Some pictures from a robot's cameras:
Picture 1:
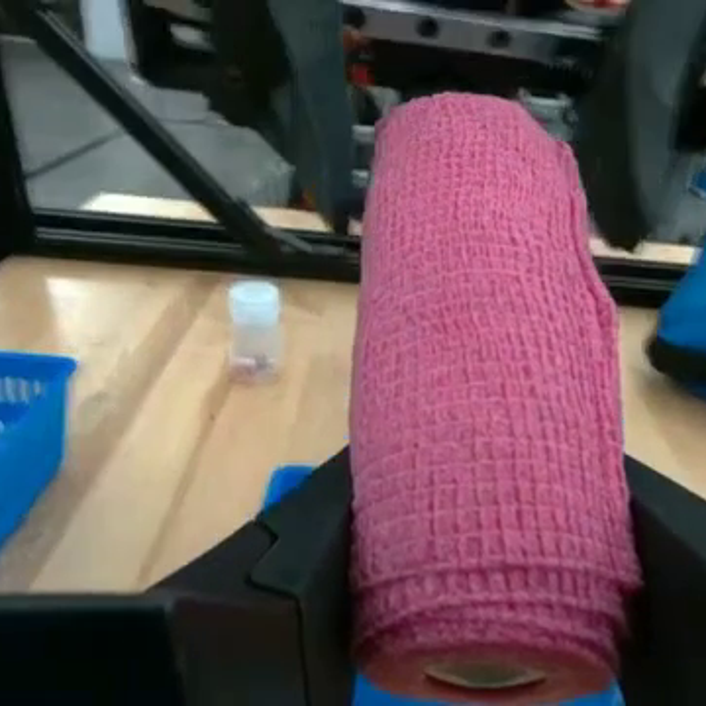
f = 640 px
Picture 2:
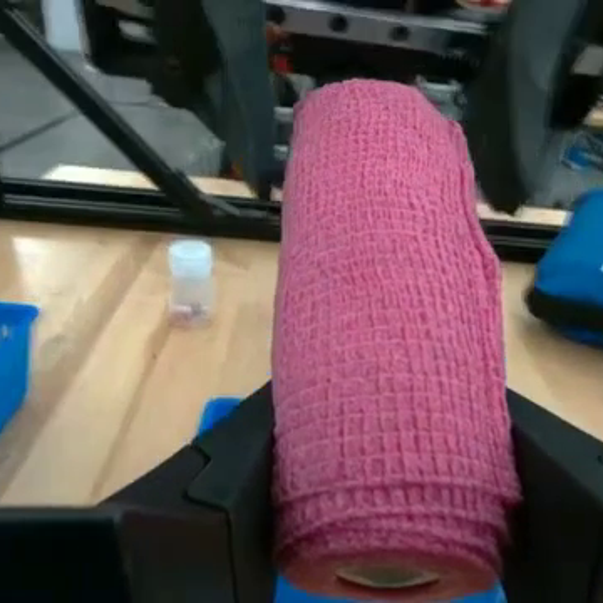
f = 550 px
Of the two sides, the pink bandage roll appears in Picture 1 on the right.
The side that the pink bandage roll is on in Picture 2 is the right.
